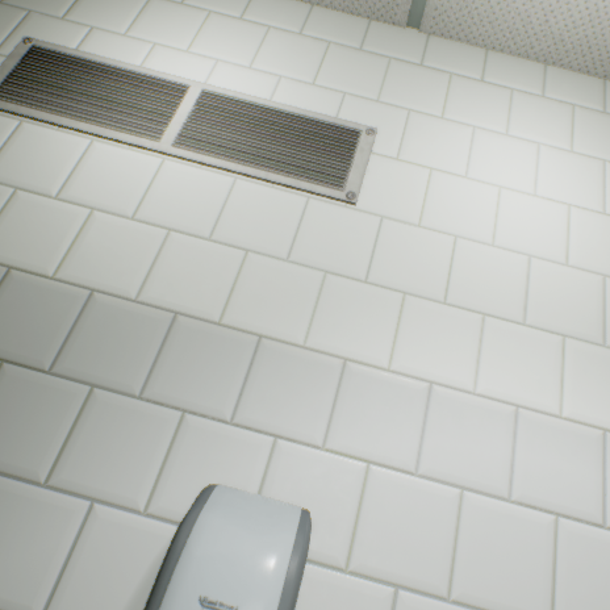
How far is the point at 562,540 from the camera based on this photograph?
1.02m

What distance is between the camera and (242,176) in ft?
4.66

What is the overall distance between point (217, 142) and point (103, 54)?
61 cm

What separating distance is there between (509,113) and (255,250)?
112 cm

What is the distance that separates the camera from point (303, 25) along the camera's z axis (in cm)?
171

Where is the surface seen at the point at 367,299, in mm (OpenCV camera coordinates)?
(192, -18, 1258)

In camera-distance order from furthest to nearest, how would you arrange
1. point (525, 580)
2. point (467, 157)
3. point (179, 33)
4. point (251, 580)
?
point (179, 33), point (467, 157), point (525, 580), point (251, 580)

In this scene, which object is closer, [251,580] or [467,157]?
[251,580]

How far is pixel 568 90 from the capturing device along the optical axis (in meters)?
1.61

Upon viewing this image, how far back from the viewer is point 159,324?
1224 mm

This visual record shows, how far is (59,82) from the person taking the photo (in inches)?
60.7

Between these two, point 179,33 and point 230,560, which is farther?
point 179,33

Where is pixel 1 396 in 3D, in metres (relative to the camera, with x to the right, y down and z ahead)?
(-0.77, 0.23, 1.15)

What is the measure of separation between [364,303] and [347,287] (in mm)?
72

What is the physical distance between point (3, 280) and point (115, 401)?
19.7 inches

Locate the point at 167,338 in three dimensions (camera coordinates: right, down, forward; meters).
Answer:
(-0.38, 0.09, 1.21)

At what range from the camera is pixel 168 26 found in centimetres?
168

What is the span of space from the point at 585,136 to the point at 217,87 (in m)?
1.39

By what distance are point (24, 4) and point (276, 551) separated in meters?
2.12

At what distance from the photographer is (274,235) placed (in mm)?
1336

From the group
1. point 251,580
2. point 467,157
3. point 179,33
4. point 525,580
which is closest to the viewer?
point 251,580

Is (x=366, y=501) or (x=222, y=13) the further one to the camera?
(x=222, y=13)

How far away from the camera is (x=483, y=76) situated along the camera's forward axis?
5.33 ft
